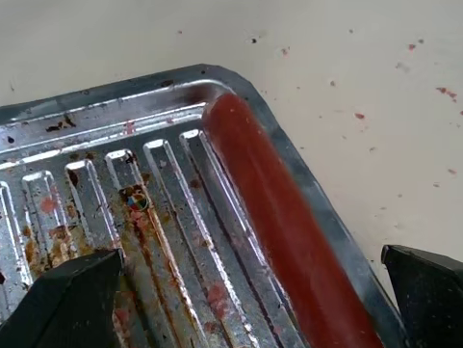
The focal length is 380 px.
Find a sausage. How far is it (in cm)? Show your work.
Location: (288, 244)
Endpoints: (259, 245), (313, 215)
Span in pixels = √((313 - 259)² + (245 - 215)²) = 62 px
Physical span ≈ 1.8 cm
Distance = focal length × physical span / span in pixels = 380 × 1.8 / 62 = 11.0 cm
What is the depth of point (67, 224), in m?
0.112
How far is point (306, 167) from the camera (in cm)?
12.9
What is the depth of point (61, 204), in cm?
11.4
